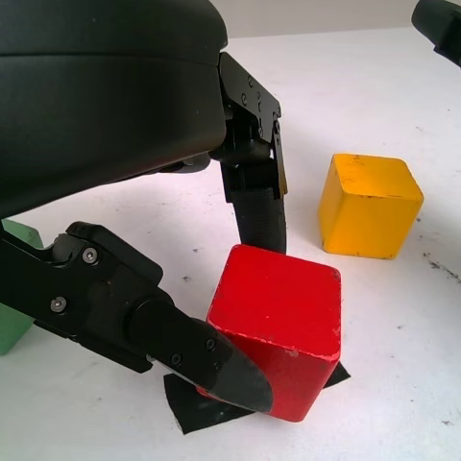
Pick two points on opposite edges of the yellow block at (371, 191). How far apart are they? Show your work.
Actual size ≈ 6.2 cm
Endpoints: (365, 255), (375, 156)
Size in pixels = √((375 - 365)² + (255 - 156)²) = 100 px
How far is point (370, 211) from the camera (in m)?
0.21
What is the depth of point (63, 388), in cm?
17.0
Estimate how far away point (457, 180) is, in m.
0.29
